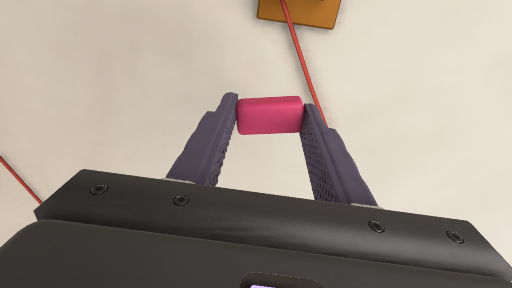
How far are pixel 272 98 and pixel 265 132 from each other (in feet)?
0.089

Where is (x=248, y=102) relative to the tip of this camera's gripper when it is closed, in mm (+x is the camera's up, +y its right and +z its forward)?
(5, -17, -18)

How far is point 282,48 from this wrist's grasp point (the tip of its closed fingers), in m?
0.168

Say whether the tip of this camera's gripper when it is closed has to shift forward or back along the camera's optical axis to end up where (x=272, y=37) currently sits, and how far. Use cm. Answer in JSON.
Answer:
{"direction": "forward", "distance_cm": 12.4}

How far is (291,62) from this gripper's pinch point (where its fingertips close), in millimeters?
168

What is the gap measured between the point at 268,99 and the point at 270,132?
2.6cm

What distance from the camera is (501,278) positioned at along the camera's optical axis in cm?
6.5

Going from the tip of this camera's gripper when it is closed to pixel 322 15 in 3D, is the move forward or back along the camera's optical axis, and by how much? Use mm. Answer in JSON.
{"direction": "forward", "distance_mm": 99}

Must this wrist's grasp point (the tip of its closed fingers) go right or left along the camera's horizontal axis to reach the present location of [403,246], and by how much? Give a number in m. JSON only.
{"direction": "right", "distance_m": 0.030}

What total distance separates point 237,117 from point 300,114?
0.048 m

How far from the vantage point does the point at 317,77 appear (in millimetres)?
353

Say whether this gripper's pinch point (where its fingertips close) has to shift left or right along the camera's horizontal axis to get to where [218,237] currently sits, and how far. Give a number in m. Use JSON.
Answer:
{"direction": "left", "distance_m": 0.021}

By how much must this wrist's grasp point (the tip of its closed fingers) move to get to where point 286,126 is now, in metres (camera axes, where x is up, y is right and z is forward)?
(-0.013, 0.013, -0.016)

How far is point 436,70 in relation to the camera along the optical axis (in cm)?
34.0

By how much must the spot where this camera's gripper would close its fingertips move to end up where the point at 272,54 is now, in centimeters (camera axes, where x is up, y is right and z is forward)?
(9.6, 1.2, 13.4)

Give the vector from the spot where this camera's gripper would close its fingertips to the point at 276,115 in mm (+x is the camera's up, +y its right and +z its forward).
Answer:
(-5, 5, -20)

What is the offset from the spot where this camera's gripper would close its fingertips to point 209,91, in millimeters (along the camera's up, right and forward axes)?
(52, -81, 165)

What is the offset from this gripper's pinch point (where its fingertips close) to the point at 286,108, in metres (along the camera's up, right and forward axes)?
(-0.001, 0.012, -0.023)

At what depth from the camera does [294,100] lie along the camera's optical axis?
18.5 cm

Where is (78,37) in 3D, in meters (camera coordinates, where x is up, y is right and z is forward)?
(0.148, -0.246, 0.343)
